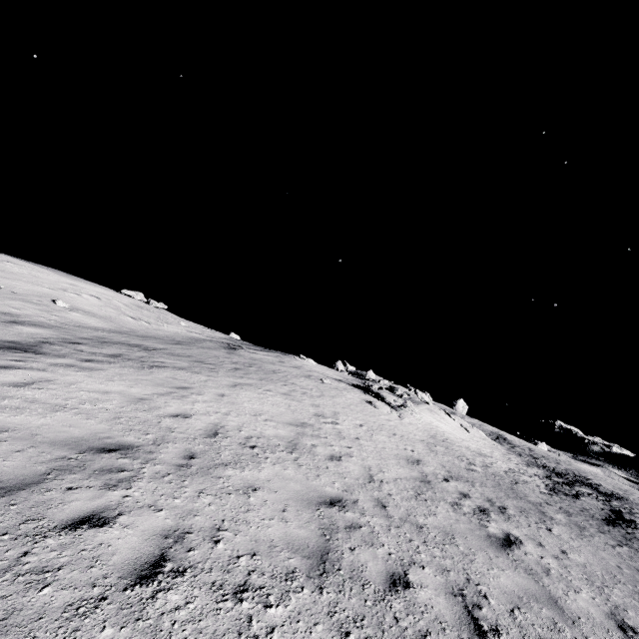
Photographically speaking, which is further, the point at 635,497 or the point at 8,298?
the point at 635,497

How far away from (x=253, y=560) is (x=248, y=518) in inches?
33.4

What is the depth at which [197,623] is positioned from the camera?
9.94 feet

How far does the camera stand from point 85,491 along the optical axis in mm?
4336

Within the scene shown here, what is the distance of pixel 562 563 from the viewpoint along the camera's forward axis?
22.5 ft

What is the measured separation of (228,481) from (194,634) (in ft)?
9.34

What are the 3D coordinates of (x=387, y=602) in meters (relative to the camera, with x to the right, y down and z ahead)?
(0.87, 3.62, 4.09)

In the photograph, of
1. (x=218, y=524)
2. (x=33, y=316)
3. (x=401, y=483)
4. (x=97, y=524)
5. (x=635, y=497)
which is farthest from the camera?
(x=635, y=497)

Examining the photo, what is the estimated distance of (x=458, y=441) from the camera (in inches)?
658

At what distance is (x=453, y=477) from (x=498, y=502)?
143 cm

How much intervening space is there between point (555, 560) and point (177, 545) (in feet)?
25.8

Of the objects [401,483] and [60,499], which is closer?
[60,499]

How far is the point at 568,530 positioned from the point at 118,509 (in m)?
11.6

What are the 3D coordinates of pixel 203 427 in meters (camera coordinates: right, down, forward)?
(-2.81, 2.62, 7.72)

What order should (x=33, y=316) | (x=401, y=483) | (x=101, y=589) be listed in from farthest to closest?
(x=33, y=316) > (x=401, y=483) > (x=101, y=589)

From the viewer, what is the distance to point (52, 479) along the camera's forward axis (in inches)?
172

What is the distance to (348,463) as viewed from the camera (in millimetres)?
8617

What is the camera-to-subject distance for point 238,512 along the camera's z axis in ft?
16.2

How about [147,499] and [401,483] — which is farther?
[401,483]

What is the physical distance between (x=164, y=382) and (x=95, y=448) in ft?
14.6

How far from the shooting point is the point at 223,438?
24.7 feet

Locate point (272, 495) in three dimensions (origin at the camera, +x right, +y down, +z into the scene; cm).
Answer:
(-85, 318, 576)

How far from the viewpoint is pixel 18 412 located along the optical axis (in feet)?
18.9
